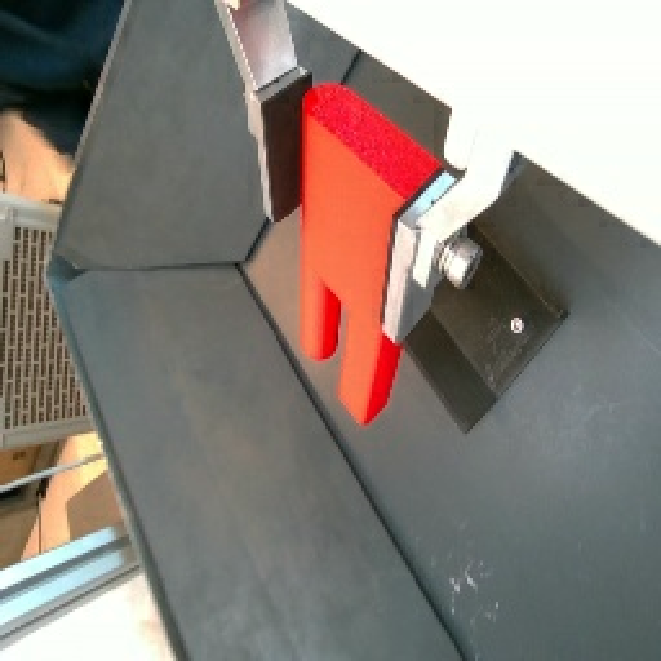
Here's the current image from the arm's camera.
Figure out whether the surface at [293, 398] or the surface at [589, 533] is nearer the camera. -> the surface at [589, 533]
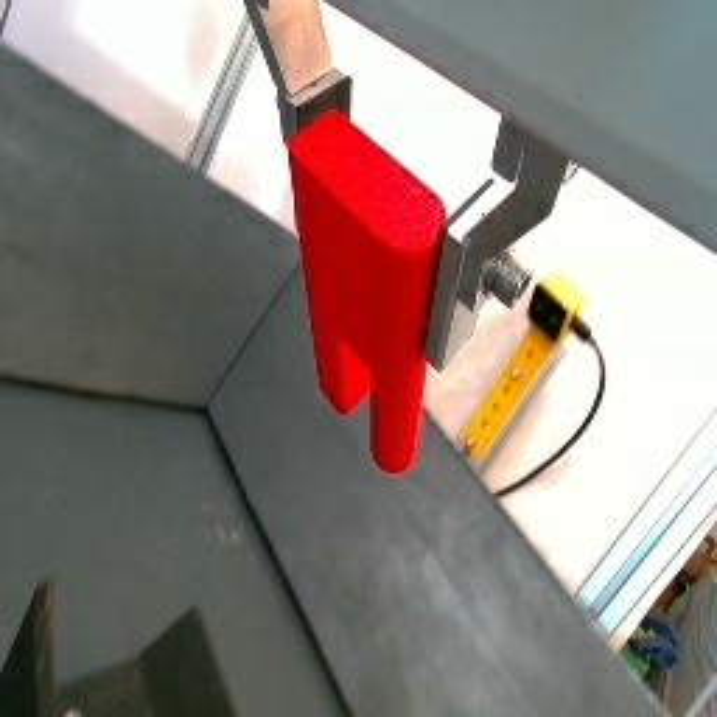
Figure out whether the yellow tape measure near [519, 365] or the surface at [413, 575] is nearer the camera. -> the surface at [413, 575]
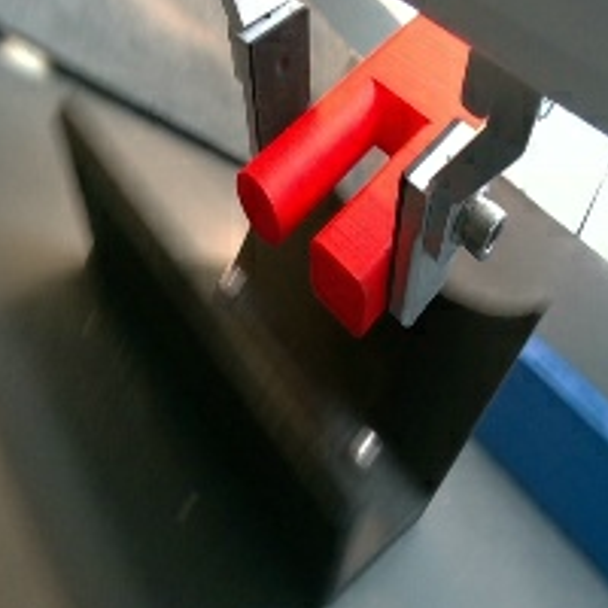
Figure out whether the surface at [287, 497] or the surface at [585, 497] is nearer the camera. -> the surface at [287, 497]
